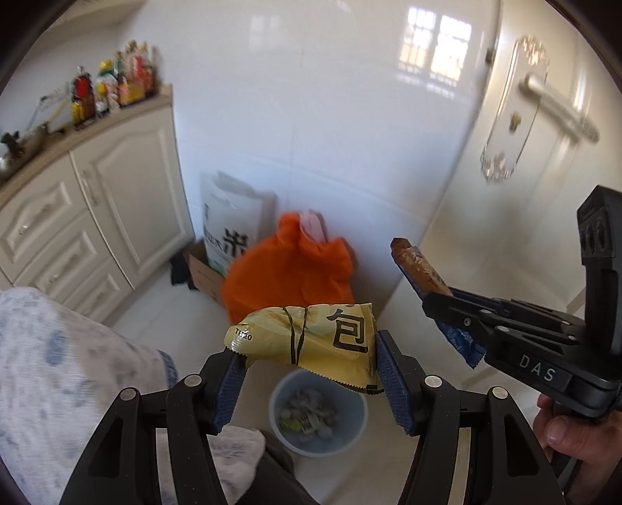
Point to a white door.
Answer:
(544, 136)

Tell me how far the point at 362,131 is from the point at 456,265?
331 millimetres

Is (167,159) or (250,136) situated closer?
(250,136)

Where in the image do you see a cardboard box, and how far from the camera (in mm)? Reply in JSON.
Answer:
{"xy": [202, 272], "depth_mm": 867}

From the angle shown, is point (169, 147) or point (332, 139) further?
point (169, 147)

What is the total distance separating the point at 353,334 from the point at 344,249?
539mm

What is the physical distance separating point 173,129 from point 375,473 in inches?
56.36

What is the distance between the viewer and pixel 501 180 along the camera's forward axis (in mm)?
251

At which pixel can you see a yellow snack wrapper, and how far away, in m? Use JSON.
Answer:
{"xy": [307, 338], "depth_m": 0.099}

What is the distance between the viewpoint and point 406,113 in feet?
1.239

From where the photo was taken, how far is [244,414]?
0.715 metres

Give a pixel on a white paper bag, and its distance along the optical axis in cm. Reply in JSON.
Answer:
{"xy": [229, 222], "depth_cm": 67.9}

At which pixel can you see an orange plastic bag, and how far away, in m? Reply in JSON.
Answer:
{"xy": [292, 268], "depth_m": 0.652}

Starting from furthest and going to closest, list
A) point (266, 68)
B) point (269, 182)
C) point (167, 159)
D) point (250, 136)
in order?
1. point (167, 159)
2. point (269, 182)
3. point (250, 136)
4. point (266, 68)

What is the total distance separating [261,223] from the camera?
2.220 feet

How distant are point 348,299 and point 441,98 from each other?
1.717ft

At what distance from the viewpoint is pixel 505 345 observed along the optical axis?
0.271ft

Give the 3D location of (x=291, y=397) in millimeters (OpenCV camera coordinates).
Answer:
(-69, 398, 703)

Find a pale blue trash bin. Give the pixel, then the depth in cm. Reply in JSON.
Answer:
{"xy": [319, 414], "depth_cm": 68.8}

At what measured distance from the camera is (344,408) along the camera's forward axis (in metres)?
0.662

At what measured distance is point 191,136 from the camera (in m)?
0.673

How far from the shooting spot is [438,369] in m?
0.626

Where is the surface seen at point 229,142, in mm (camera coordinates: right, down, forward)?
(-253, -389, 627)
